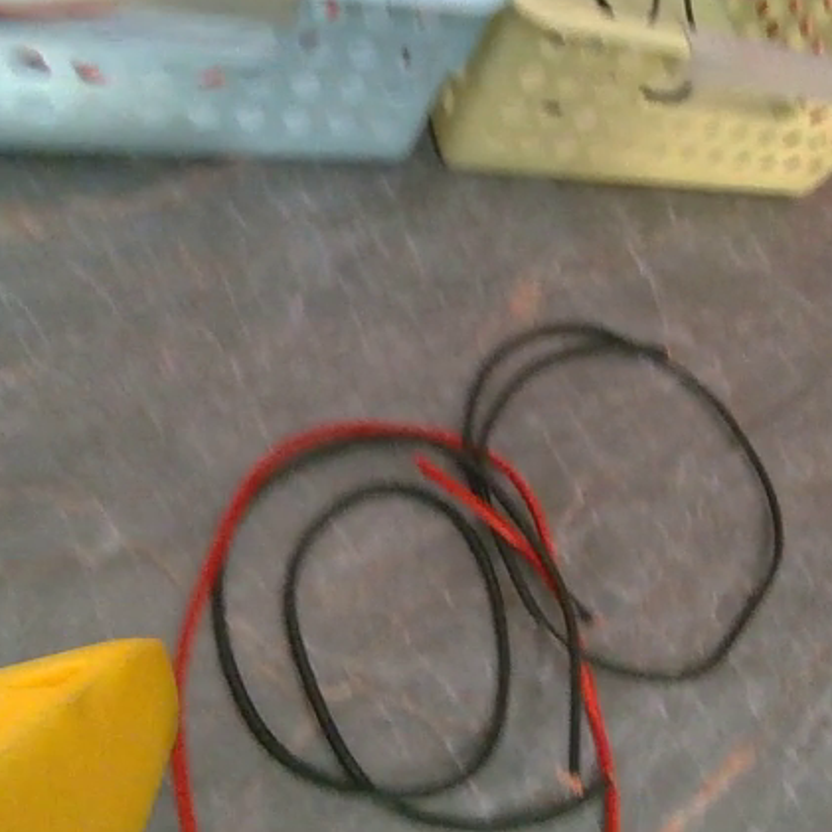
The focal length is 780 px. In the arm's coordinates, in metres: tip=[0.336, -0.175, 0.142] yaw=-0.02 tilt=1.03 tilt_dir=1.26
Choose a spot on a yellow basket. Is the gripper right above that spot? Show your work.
Yellow basket: at (710, 109)
Where the gripper would land: (305, 752)
Offset right in the picture ~ 0.113 m
Offset up in the picture ~ 0.218 m
Picture right, in the arm's axes = (cos(yaw), sin(yaw)) = (cos(-0.02), sin(-0.02)) = (1.000, -0.020)
Picture up, in the arm's axes = (-sin(yaw), cos(yaw)) = (0.020, 1.000)
Move = offset right * picture right + offset up * picture up = 0.113 * (1.000, -0.020) + 0.218 * (0.020, 1.000) = (0.117, 0.216) m
New position = tip + move = (0.336, -0.175) + (0.117, 0.216) = (0.453, 0.041) m
Distance to move = sqrt(0.117**2 + 0.216**2) = 0.246 m
Lined up (within 0.02 m)? 0.246 >= 0.02, so no
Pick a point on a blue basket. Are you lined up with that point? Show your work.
Blue basket: at (340, 83)
Where the gripper would land: (305, 752)
Offset right in the picture ~ -0.021 m, after correcting for the viewing angle (in raw pixels, the point is right of the landing spot)
Offset up in the picture ~ 0.183 m
Picture right, in the arm's axes = (cos(yaw), sin(yaw)) = (cos(-0.02), sin(-0.02)) = (1.000, -0.020)
Picture up, in the arm's axes = (-sin(yaw), cos(yaw)) = (0.020, 1.000)
Move = offset right * picture right + offset up * picture up = -0.021 * (1.000, -0.020) + 0.183 * (0.020, 1.000) = (-0.017, 0.183) m
New position = tip + move = (0.336, -0.175) + (-0.017, 0.183) = (0.319, 0.008) m
Distance to move = sqrt((-0.017)**2 + 0.183**2) = 0.184 m
Lined up (within 0.02 m)? 0.184 >= 0.02, so no
